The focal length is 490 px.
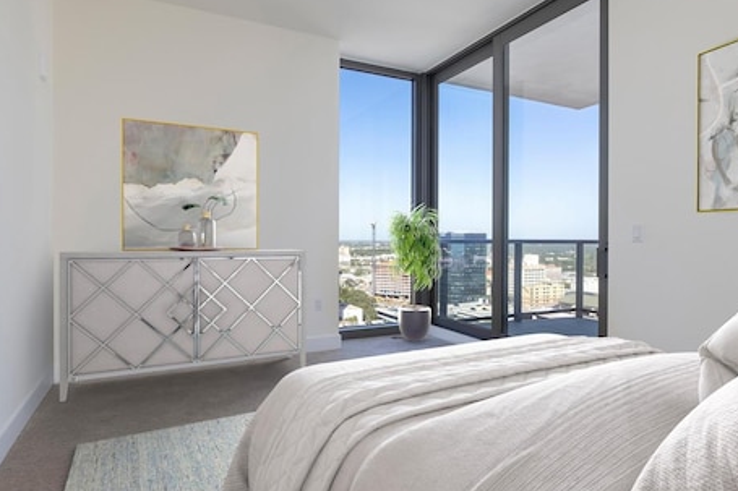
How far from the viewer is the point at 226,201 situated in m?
3.73

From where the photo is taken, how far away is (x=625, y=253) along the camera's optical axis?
2.79 m

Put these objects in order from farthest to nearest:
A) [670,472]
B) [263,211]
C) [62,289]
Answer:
1. [263,211]
2. [62,289]
3. [670,472]

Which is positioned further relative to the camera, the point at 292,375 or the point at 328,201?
the point at 328,201

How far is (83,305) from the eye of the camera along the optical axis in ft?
9.06

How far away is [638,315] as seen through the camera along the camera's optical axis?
271 cm

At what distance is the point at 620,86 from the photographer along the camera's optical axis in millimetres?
2813

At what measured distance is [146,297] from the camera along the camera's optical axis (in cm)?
289

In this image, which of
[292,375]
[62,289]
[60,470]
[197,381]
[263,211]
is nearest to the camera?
[292,375]

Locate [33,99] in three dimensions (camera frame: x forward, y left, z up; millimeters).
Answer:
(2727, 1817, 793)

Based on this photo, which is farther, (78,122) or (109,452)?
(78,122)

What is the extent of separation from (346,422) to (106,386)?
279 cm

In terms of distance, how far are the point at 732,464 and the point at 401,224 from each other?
409 cm

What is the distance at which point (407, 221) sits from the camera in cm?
450

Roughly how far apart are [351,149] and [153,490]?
11.1ft

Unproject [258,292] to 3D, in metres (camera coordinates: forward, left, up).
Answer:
(3.21, 0.71, -0.30)

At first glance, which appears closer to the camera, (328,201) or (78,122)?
(78,122)

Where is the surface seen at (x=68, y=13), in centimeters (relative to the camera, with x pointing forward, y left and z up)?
(330, 197, 153)

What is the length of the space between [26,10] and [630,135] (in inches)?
130

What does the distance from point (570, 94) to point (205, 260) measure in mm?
2720

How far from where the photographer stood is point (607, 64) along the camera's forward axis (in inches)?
118

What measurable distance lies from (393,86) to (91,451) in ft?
13.0

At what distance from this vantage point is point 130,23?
3.46 meters
